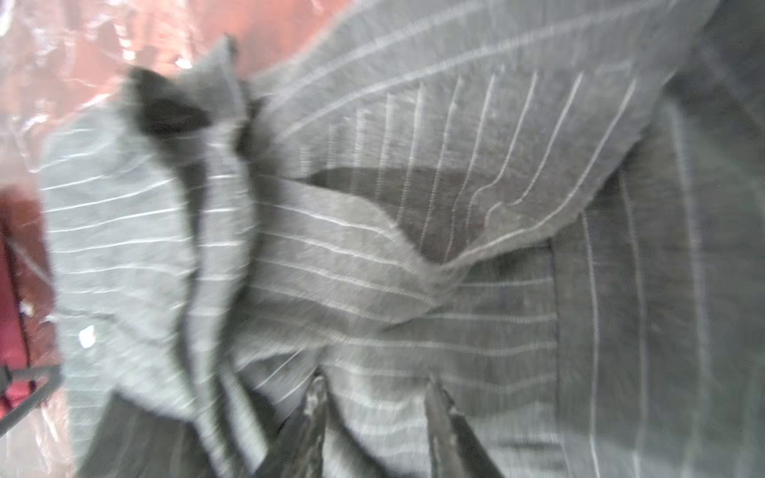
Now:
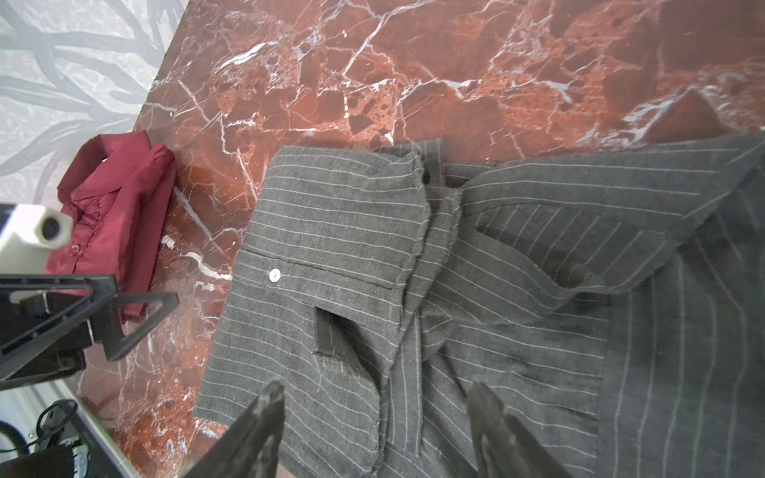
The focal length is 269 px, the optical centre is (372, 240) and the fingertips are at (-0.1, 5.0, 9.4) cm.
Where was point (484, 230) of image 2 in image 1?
[327, 177]
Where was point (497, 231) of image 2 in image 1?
[349, 170]
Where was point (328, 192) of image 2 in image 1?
[90, 197]
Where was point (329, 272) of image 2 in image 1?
[117, 327]
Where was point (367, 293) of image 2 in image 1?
[143, 360]
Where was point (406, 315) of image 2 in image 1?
[198, 385]
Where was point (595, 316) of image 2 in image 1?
[527, 277]
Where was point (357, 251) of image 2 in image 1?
[134, 283]
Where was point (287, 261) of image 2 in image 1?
[90, 317]
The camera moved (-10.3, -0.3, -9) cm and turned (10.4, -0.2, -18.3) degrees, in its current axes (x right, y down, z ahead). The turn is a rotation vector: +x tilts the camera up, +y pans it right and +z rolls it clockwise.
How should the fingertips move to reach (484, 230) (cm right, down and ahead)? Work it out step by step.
Match in image 1: (327, 177)
Lens distortion: small
Without the rotation = (327, 177) rotated by (-10.4, 0.2, 18.3) degrees = (343, 216)
Parallax in x = 343 - 484 = -141 px
Pixels from centre = 343 - 372 = -29 px
Depth = (focal length * move right - pixels from centre * move ahead) / parallax = (269 * (-10.3) - (-29) * (-9)) / (-141) = (-2770.7 - 261) / (-141) = -3031.7 / (-141) = 21.5 cm
Right of the camera = (x - centre x) * depth / focal length = (484 - 372) * 21.5 / 269 = 9.0 cm
Down from the camera = (y - centre y) * depth / focal length = (230 - 240) * 21.5 / 269 = -0.8 cm
From the fingertips = (right, down, depth) - fingertips = (9.0, -0.8, 21.5) - (-0.1, 5.0, 9.4) = (9.1, -5.8, 12.1) cm
Would closing now pinch that exact spot? no
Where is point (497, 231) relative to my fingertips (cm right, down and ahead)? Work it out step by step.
Match in image 1: (349, 170)
Lens distortion: small
Without the rotation = (349, 170) rotated by (-10.4, 0.2, 18.3) degrees = (365, 216)
Parallax in x = 365 - 497 = -132 px
Pixels from centre = 365 - 372 = -7 px
Depth = (focal length * move right - pixels from centre * move ahead) / parallax = (269 * (-10.3) - (-7) * (-9)) / (-132) = (-2770.7 - 63) / (-132) = -2833.7 / (-132) = 21.5 cm
Right of the camera = (x - centre x) * depth / focal length = (497 - 372) * 21.5 / 269 = 10.0 cm
Down from the camera = (y - centre y) * depth / focal length = (231 - 240) * 21.5 / 269 = -0.7 cm
From the fingertips = (right, down, depth) - fingertips = (10.0, -0.7, 21.5) - (-0.1, 5.0, 9.4) = (10.1, -5.7, 12.1) cm
Would closing now pinch that exact spot? no
